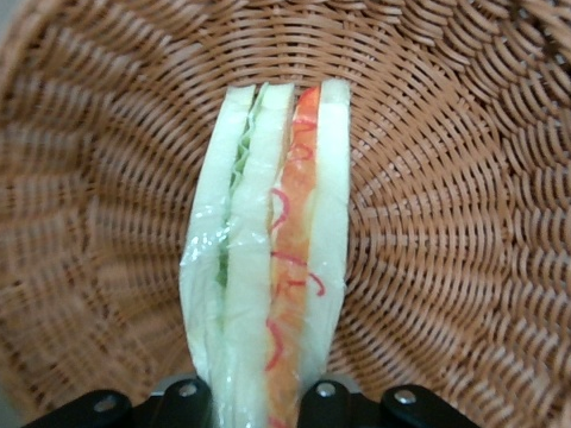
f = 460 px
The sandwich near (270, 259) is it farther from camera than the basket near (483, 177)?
no

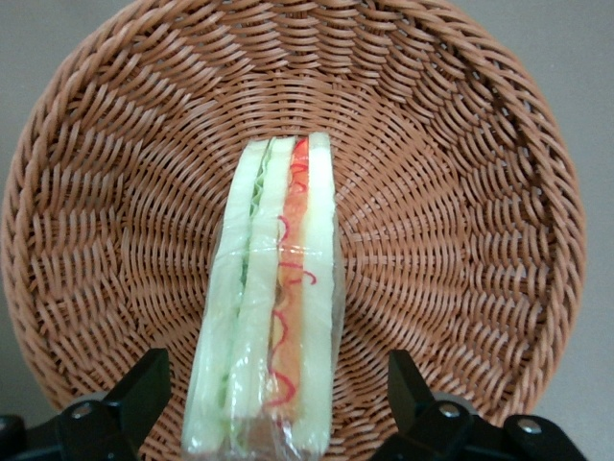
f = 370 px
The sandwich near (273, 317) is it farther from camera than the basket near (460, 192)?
no

